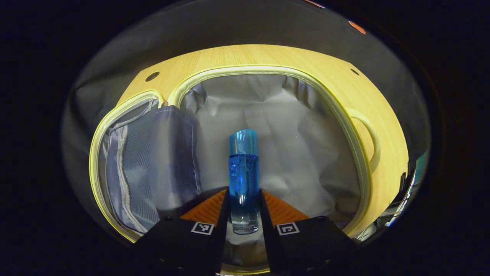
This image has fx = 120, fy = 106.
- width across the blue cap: 0.033 m
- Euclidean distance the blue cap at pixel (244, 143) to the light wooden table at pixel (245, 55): 0.359 m
